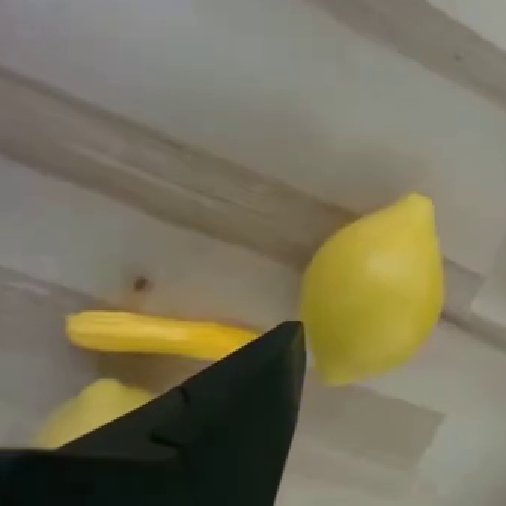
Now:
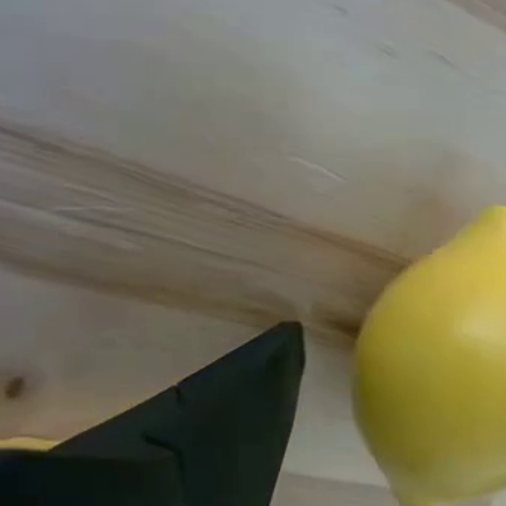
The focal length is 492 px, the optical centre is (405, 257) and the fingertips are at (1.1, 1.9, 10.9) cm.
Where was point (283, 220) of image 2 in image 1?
[302, 194]
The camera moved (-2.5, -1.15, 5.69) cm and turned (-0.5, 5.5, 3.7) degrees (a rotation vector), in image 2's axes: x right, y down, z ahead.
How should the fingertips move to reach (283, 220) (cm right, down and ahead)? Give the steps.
Match in image 1: (302, 194)
Lens distortion: small
Without the rotation = (302, 194) rotated by (0.5, -5.5, -3.7) degrees = (247, 196)
Disparity in x = 247 - 283 = -36 px
Pixels from centre = 247 - 405 = -158 px
Depth = (focal length · move right - pixels from centre · move ahead) / disparity = (492 · (-2.5) - (-158) · 5.69) / (-36) = (-1230 - (-899.02)) / (-36) = -330.98 / (-36) = 9.2 cm
Right of the camera = (x - centre x) · depth / focal length = (283 - 405) · 9.2 / 492 = -2.3 cm
Down from the camera = (y - centre y) · depth / focal length = (220 - 257) · 9.2 / 492 = -0.7 cm
Offset = (right, down, depth) - fingertips = (-2.3, -0.7, 9.2) - (1.1, 1.9, 10.9) = (-3.4, -2.6, -1.7) cm
Would the fingertips close on that exact spot? no
